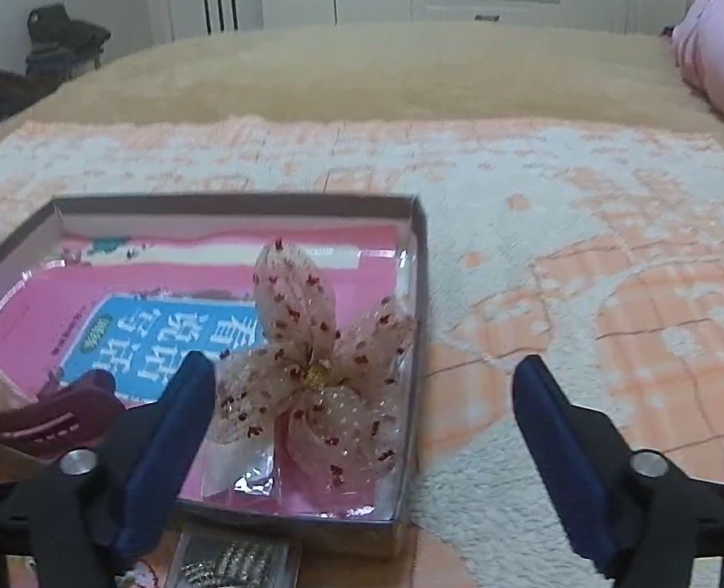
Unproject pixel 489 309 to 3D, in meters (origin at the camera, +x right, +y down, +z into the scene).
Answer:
(0.073, 0.010, 0.279)

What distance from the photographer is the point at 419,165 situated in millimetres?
436

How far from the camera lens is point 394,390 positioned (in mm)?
208

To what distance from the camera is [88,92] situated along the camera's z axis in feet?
2.813

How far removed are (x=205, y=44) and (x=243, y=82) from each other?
27.18 inches

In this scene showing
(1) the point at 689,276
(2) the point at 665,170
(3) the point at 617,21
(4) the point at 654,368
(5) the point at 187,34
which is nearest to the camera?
(4) the point at 654,368

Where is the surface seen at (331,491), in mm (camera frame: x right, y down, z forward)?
(-11, 75, 179)

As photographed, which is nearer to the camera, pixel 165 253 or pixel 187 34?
pixel 165 253

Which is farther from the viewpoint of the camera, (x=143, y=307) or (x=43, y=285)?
(x=43, y=285)

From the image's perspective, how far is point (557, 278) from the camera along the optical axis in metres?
0.295

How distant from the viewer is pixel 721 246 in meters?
0.309

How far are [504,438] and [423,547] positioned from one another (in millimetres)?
64

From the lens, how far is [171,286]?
313 millimetres

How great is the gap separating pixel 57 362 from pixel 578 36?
1.473 meters

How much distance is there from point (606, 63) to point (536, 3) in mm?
1590

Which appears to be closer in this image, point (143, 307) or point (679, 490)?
point (679, 490)

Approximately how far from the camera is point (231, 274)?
1.056 feet

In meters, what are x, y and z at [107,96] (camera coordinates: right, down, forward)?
(-0.483, -0.359, 0.798)

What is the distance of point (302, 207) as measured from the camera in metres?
0.336

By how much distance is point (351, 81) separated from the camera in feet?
2.485

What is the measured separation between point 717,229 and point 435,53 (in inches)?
30.85

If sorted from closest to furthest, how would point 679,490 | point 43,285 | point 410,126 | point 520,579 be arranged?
point 679,490 < point 520,579 < point 43,285 < point 410,126

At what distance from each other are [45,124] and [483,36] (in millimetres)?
1064
